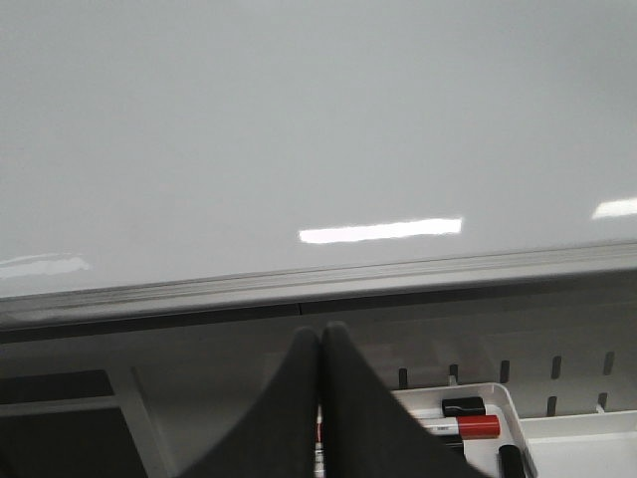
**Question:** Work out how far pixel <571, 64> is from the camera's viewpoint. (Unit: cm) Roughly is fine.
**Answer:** 31 cm

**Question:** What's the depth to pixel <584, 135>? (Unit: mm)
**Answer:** 307 mm

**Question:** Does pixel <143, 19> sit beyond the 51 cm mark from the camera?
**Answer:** no

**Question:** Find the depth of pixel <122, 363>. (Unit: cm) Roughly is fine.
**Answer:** 37 cm

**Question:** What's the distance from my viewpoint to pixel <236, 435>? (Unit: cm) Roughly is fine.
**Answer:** 7 cm

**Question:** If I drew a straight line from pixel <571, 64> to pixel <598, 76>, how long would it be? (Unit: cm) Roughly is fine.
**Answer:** 2 cm

